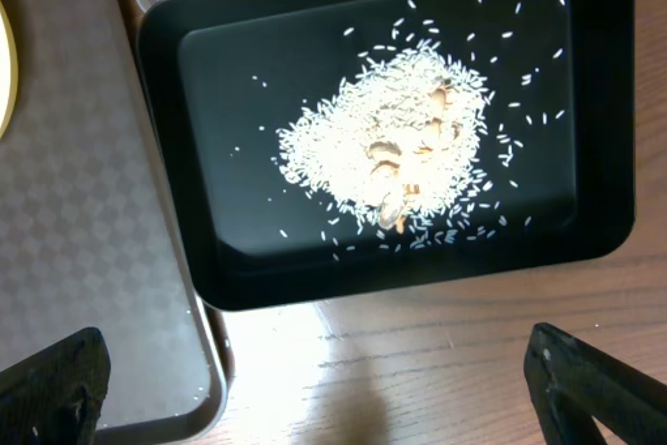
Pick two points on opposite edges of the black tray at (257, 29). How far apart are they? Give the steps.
Real size ≈ 28.1 cm
Opposite edges: (164, 158), (633, 89)
Size in the image = sqrt((633 - 164)^2 + (158 - 89)^2) = 474 px
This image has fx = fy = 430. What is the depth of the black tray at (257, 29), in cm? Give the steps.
Distance = focal length * real size / size in the image = 430 * 28.1 / 474 = 25.5 cm
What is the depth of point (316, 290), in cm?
28.6
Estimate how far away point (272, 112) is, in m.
0.280
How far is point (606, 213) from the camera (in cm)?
27.2
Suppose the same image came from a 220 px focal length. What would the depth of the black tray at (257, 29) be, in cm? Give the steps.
Distance = focal length * real size / size in the image = 220 * 28.1 / 474 = 13.0 cm
